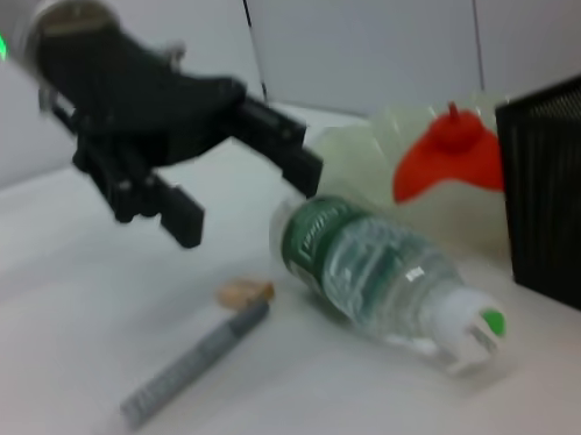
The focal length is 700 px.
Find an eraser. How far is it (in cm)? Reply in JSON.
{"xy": [242, 293], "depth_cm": 44.4}
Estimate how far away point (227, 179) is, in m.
0.71
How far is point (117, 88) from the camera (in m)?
0.36
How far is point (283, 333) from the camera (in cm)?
41.5
